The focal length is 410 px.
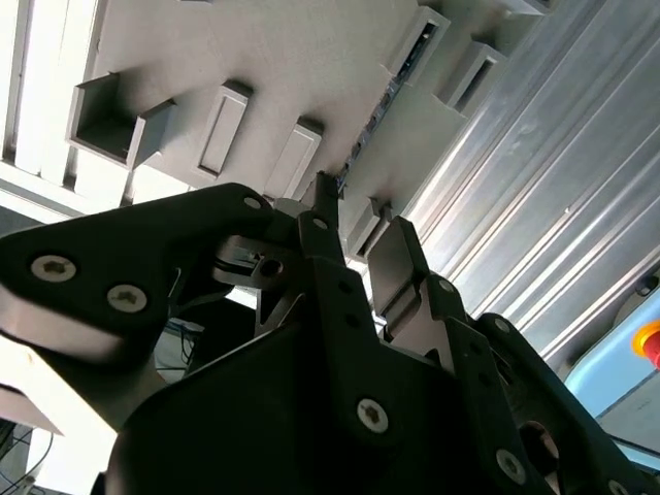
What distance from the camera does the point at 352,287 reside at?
94 millimetres

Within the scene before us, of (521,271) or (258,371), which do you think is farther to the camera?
(521,271)

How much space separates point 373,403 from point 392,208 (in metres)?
0.217

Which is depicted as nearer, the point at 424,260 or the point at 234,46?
the point at 424,260

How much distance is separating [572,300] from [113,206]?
1.167 ft

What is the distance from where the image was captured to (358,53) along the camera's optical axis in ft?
0.750

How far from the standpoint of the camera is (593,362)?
0.308 meters

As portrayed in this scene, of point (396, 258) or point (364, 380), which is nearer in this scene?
point (364, 380)

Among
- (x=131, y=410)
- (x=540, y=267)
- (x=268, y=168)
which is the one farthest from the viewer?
(x=540, y=267)

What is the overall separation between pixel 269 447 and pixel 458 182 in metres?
0.242

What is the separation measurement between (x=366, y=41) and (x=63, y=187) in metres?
0.228

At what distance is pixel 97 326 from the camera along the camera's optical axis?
0.209 ft

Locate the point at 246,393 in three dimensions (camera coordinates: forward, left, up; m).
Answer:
(0.067, 0.014, -0.025)

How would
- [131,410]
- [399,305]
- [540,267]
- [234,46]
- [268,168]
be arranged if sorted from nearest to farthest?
[131,410], [399,305], [234,46], [268,168], [540,267]

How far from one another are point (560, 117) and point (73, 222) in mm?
266

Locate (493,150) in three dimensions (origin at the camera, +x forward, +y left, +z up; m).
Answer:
(0.260, -0.105, 0.060)

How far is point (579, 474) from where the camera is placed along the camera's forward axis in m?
0.085

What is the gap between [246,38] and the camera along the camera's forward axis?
0.226m

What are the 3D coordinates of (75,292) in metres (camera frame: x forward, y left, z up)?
(0.066, 0.042, -0.008)

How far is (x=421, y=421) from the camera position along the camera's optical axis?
0.076 meters

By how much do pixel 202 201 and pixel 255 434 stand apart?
6.1 cm

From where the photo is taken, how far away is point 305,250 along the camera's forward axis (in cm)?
10.7

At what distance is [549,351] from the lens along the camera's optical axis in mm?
350
